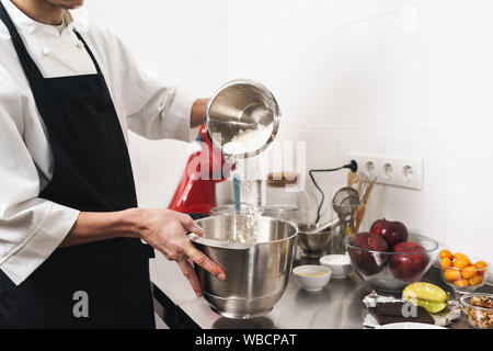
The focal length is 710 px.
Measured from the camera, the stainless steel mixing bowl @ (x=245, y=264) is 1.55 m away.
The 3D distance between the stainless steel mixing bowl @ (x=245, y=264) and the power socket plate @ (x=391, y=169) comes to 0.63 m.
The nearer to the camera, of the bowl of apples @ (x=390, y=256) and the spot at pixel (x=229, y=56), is the bowl of apples @ (x=390, y=256).
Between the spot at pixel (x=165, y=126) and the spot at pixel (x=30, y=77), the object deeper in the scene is the spot at pixel (x=165, y=126).
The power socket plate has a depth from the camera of 1.98 m.
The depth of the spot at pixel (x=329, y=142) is 2.20 m.
